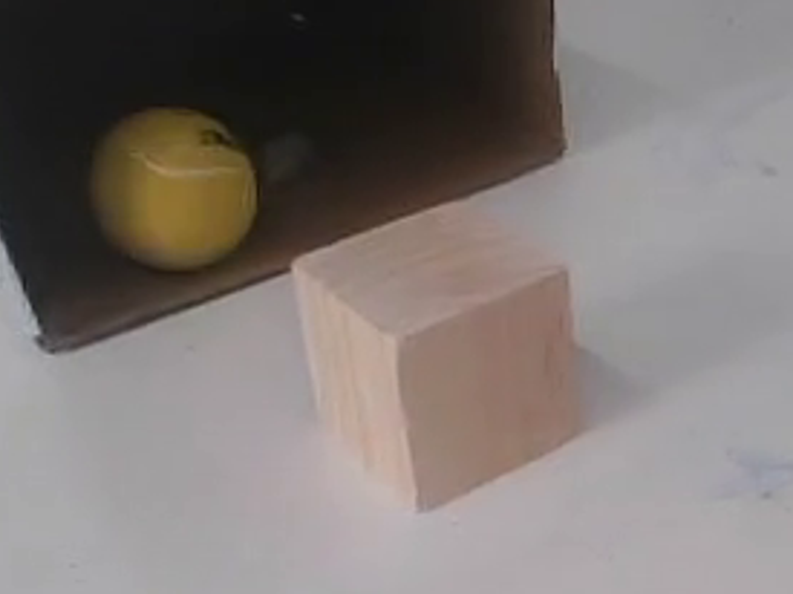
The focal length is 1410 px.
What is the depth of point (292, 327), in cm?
50.5
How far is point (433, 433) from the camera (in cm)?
40.1
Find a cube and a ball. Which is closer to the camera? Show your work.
Cube: pixel (436, 321), depth ≈ 38.6 cm
Ball: pixel (174, 194), depth ≈ 49.2 cm
Comparison: 38.6 < 49.2
Closer: cube
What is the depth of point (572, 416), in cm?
43.4
